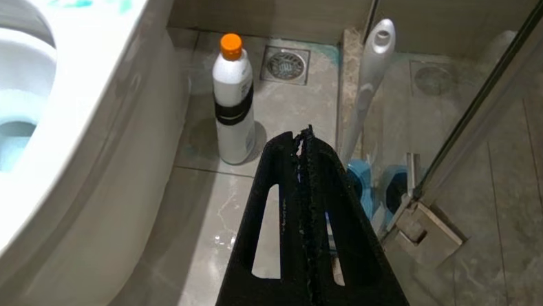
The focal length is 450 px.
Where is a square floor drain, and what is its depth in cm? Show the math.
Pixel: (283, 66)
Opposite edges: (263, 62), (308, 68)
Apparent size = sqrt((308 - 263)^2 + (68 - 62)^2) = 45 px
Real size ≈ 10.1 cm
Depth = focal length * real size / apparent size = 450 * 10.1 / 45 = 101.0 cm
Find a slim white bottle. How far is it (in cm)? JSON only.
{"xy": [232, 69], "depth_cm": 65.7}
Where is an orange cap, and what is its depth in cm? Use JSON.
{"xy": [232, 42], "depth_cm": 64.0}
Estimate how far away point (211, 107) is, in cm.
93.0
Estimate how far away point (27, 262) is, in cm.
38.7
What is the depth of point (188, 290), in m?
0.731
